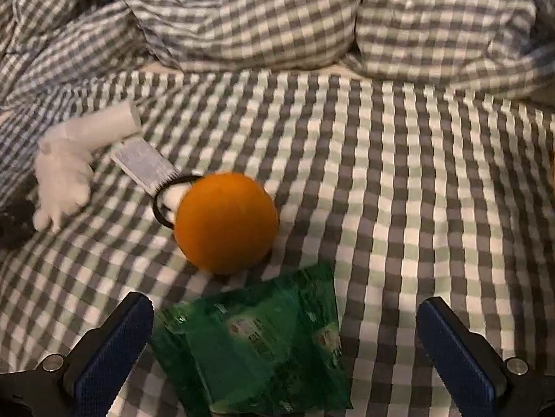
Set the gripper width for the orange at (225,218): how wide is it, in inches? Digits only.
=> 2.1
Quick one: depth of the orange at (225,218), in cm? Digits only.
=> 15.4
